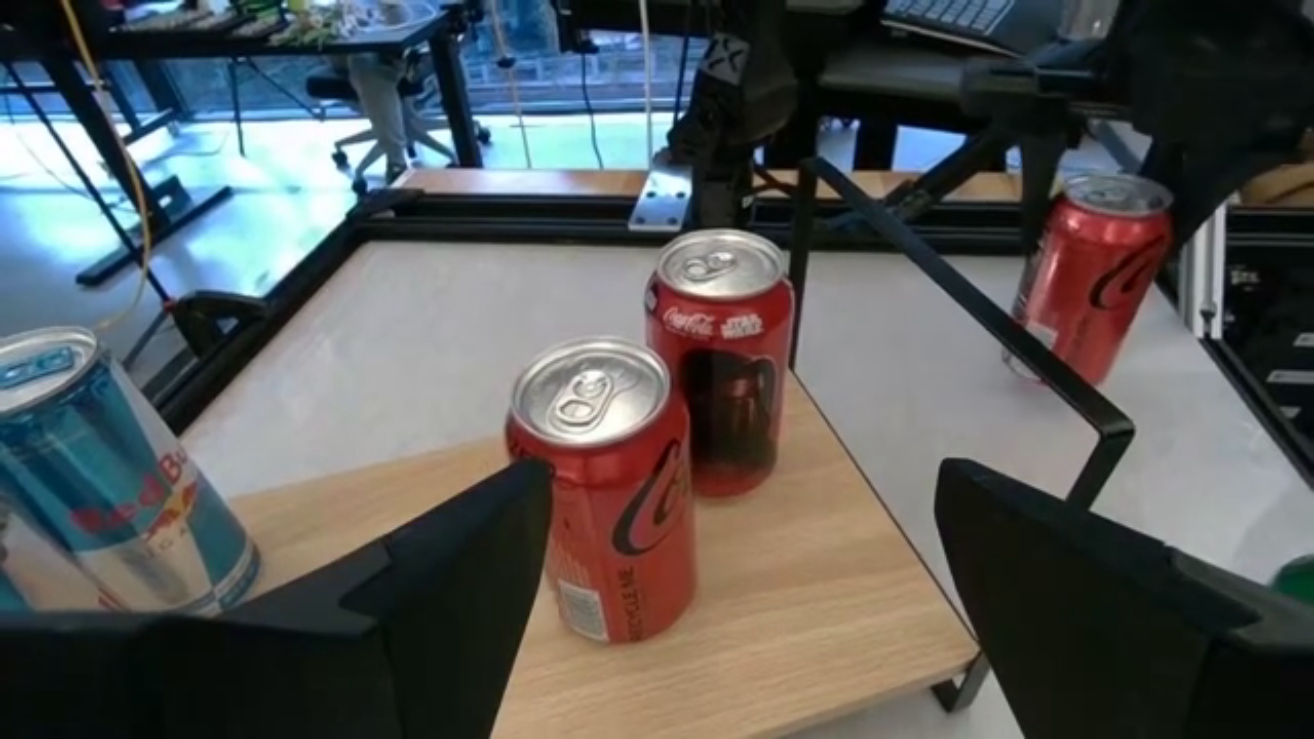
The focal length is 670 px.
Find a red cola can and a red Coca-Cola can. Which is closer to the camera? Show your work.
Red cola can: pixel (600, 417), depth ~ 21.0 cm
Red Coca-Cola can: pixel (1093, 267), depth ~ 36.7 cm
Compare the depths: 21.0 < 36.7
Answer: red cola can
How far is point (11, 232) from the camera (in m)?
2.616
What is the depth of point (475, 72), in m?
2.874
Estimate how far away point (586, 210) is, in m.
0.668
